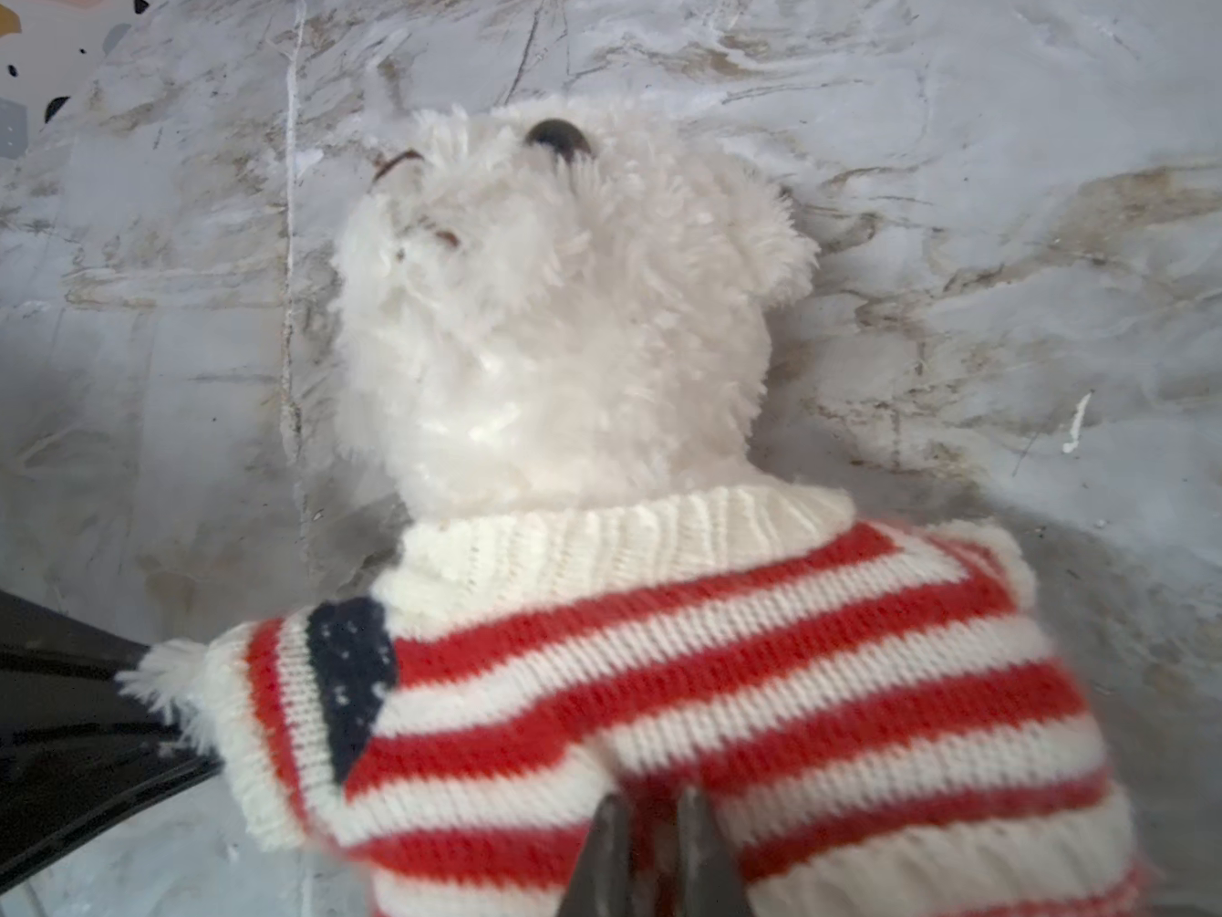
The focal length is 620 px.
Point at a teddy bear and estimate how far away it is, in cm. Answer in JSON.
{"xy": [642, 620], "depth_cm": 11.0}
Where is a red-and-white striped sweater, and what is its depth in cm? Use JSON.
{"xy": [848, 681], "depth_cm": 10.4}
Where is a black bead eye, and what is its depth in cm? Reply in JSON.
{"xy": [556, 133], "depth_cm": 15.2}
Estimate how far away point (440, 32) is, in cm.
32.1
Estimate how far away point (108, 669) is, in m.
0.14
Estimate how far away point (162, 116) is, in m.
0.37
